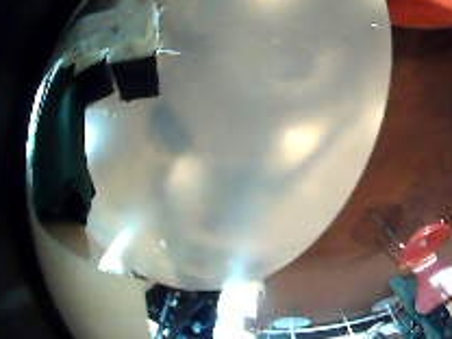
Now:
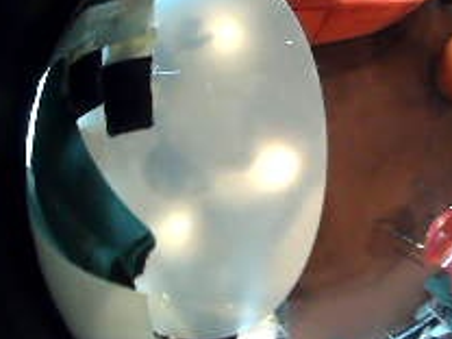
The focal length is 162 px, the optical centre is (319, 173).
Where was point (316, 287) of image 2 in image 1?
hidden
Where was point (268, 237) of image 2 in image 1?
[292, 208]
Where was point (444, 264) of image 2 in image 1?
[416, 269]
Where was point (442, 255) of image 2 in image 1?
[417, 261]
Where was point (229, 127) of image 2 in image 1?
[288, 88]
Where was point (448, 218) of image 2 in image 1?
[435, 230]
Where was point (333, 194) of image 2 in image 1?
hidden
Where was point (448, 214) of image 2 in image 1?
[436, 226]
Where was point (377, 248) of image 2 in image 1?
[360, 234]
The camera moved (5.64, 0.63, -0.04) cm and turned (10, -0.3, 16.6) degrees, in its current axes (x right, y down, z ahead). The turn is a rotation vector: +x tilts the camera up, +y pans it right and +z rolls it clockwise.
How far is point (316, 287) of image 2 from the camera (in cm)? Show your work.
Same point in image 1: hidden, so can't triangulate
Depth by eye ≈ 120.5 cm
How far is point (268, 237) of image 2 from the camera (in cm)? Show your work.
Same point in image 1: (292, 208)
Lens distortion: too large to triangulate
Depth by eye ≈ 21.7 cm
